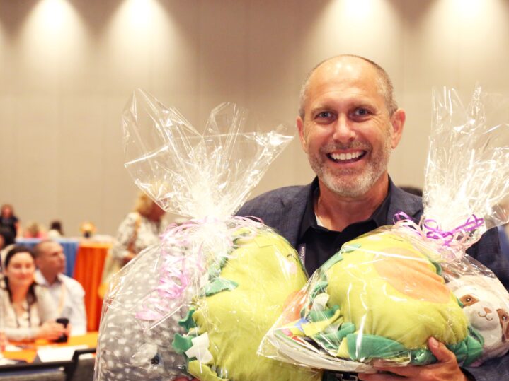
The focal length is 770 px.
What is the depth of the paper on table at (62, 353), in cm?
340.8
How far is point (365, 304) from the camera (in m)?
1.168
